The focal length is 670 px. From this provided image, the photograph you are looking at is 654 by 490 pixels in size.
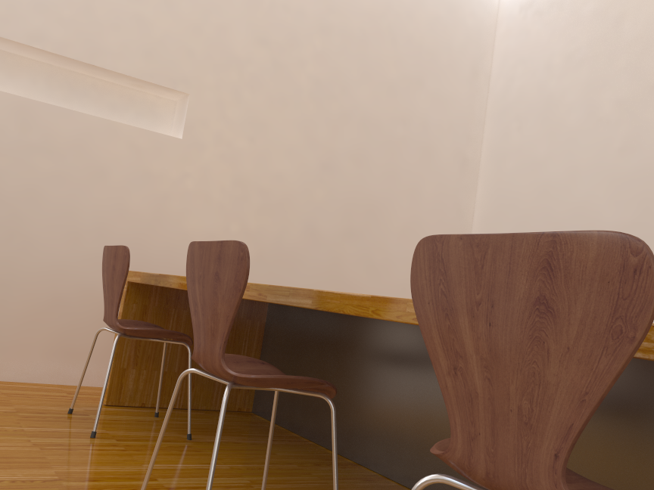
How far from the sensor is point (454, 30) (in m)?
4.80

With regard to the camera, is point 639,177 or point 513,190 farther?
point 513,190

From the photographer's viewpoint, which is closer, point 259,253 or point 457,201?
point 259,253

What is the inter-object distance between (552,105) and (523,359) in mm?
3990

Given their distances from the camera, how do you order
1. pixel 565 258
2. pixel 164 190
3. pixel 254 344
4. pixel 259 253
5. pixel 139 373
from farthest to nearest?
pixel 259 253 > pixel 164 190 > pixel 254 344 > pixel 139 373 > pixel 565 258

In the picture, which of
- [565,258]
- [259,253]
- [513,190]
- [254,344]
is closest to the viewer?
[565,258]

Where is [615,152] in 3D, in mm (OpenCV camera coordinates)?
(1709, -549, 3947)

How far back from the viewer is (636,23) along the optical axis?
3972 mm

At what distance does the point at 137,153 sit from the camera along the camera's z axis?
360 centimetres

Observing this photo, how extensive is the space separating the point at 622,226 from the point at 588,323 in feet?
11.2

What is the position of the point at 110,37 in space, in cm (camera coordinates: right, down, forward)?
(-114, -110, 353)

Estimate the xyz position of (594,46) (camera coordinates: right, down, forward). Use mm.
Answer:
(1693, -1257, 4208)

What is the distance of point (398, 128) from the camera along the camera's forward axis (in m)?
4.52

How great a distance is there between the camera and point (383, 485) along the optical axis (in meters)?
2.30

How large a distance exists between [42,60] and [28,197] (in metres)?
0.77

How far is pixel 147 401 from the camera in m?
3.11

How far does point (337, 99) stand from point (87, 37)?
1.54 metres

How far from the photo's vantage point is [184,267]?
3.74 meters

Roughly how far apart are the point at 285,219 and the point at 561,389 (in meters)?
3.38

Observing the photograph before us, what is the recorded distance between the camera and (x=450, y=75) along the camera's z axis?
15.7ft

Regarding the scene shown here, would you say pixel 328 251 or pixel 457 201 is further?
pixel 457 201

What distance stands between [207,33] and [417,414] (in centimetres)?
253

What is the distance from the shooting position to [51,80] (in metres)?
3.58
